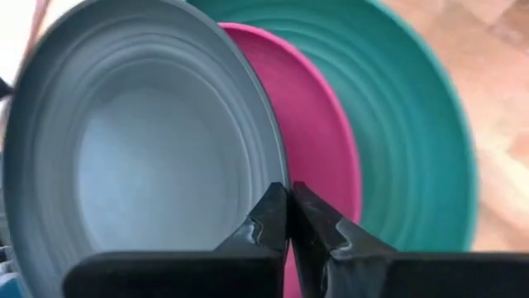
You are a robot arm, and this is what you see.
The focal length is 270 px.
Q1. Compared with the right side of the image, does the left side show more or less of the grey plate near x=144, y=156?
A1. more

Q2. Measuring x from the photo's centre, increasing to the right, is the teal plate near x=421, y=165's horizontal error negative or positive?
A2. positive

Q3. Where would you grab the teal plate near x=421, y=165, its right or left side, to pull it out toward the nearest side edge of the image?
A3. right

